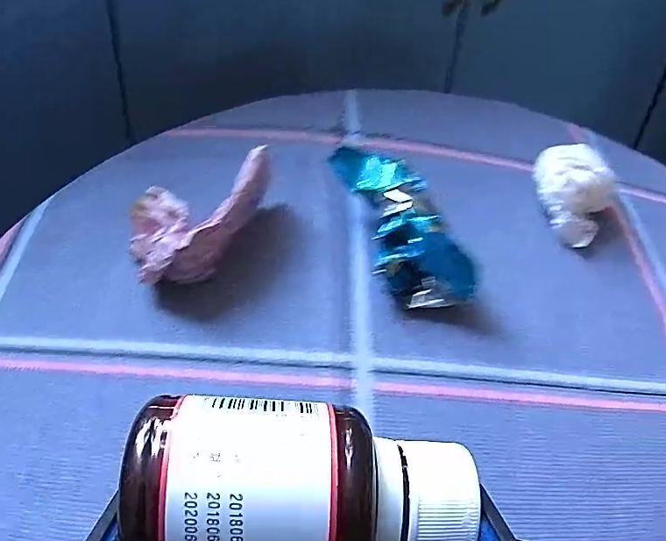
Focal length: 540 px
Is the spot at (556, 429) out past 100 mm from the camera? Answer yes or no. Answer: Yes.
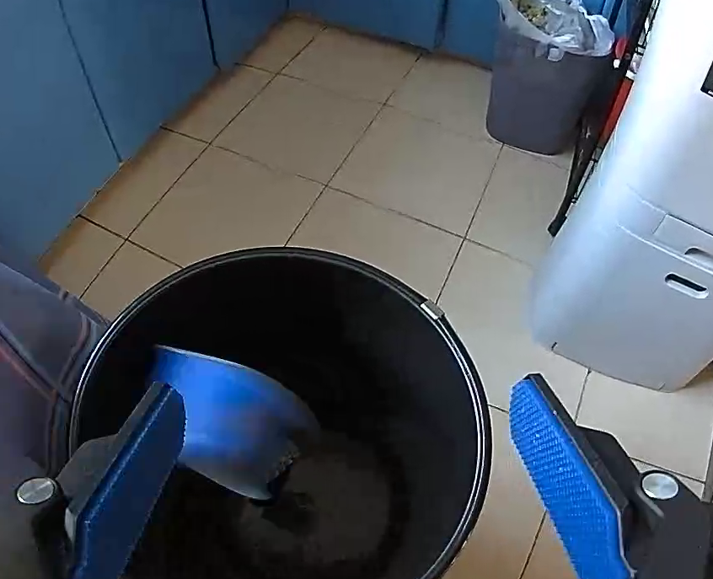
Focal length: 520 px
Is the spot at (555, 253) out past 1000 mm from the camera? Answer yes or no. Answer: No.
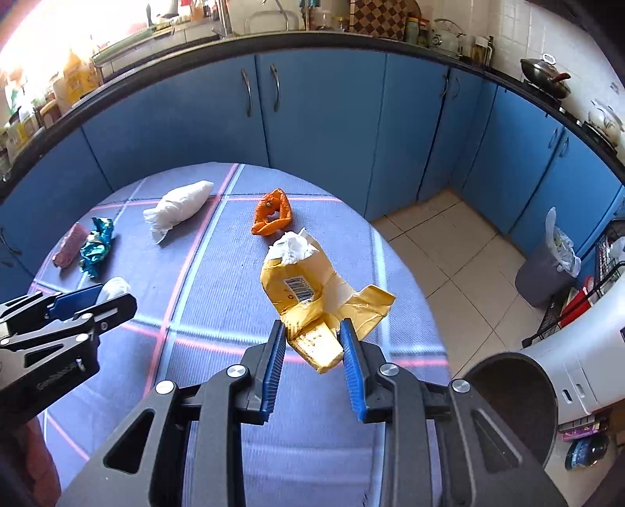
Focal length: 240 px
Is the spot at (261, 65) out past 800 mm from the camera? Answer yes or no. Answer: No.
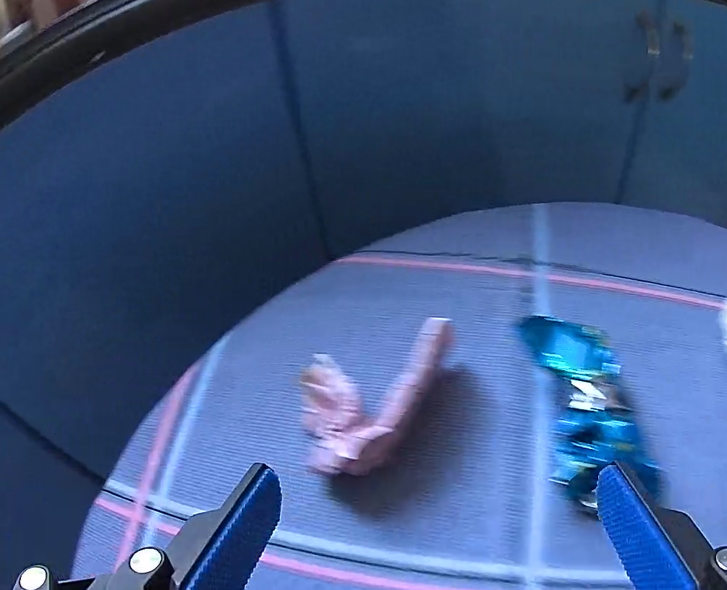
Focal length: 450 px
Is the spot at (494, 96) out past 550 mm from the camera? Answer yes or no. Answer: No.
